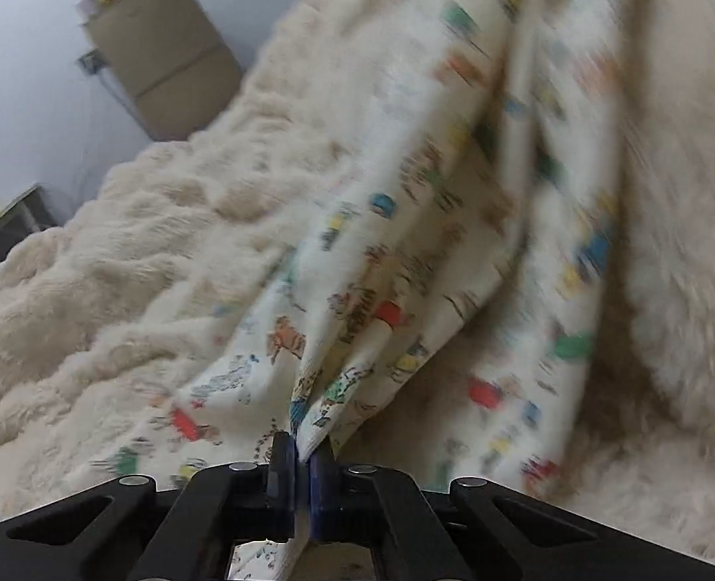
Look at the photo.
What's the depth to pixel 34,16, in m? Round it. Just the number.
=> 1.6
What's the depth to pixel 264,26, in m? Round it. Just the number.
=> 2.0
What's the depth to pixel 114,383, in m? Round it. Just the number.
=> 0.3
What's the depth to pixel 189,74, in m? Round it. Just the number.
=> 1.6
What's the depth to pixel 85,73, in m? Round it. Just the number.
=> 1.7
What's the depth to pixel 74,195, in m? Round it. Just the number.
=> 1.9
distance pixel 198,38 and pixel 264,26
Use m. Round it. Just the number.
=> 0.6
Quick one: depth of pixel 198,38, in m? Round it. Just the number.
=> 1.5
